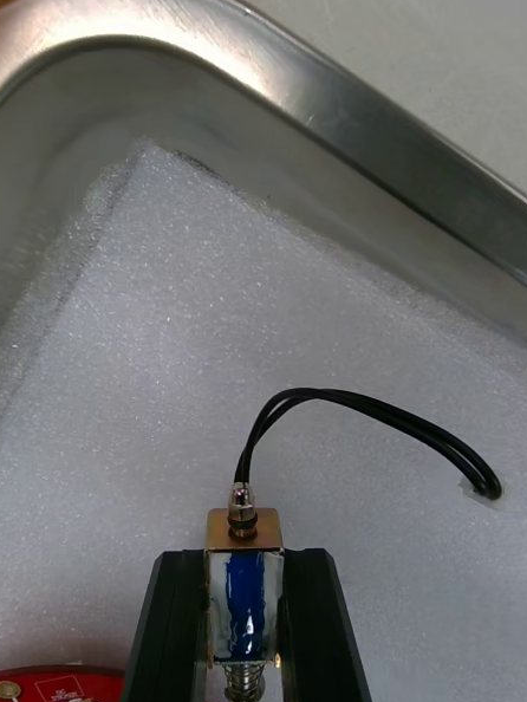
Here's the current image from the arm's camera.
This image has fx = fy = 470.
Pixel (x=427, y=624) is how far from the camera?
~12.6 cm.
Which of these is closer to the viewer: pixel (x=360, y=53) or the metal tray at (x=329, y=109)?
The metal tray at (x=329, y=109).
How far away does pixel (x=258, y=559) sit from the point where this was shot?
~9.2 cm.
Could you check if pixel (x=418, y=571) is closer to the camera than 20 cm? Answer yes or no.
Yes.
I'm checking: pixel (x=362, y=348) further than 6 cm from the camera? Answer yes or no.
Yes.
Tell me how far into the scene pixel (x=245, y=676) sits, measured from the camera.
~9.4 cm.
